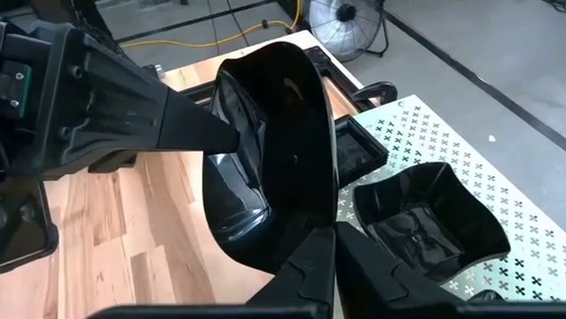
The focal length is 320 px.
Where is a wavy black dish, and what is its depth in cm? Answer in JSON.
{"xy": [421, 213], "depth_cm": 26.2}
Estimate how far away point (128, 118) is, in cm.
13.9
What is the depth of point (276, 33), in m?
2.473
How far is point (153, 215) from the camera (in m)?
0.450
